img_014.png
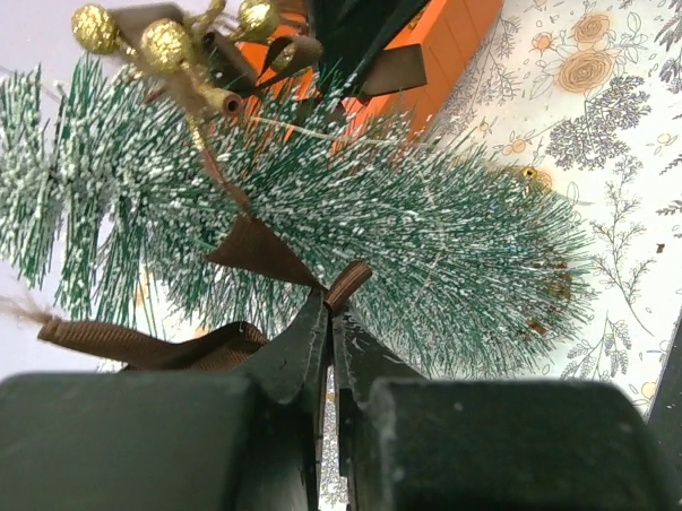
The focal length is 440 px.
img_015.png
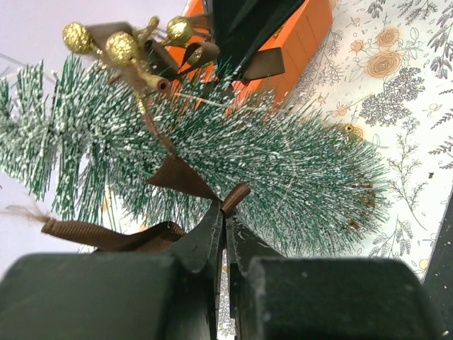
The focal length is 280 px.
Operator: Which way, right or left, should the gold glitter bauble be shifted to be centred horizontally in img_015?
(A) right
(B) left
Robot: (A) right
